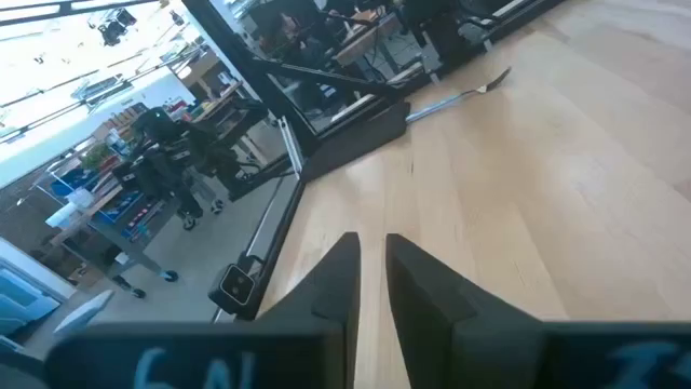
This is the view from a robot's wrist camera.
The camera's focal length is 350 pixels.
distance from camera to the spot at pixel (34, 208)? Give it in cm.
Approx. 360.0 cm.
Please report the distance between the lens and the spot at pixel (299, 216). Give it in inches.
Approx. 23.5 in.
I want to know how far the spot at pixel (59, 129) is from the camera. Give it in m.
Approx. 3.992 m.
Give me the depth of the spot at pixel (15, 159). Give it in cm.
Approx. 372.3 cm.
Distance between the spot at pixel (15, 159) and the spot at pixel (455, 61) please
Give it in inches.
Approx. 191.2 in.
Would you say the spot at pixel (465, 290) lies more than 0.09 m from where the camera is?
No.
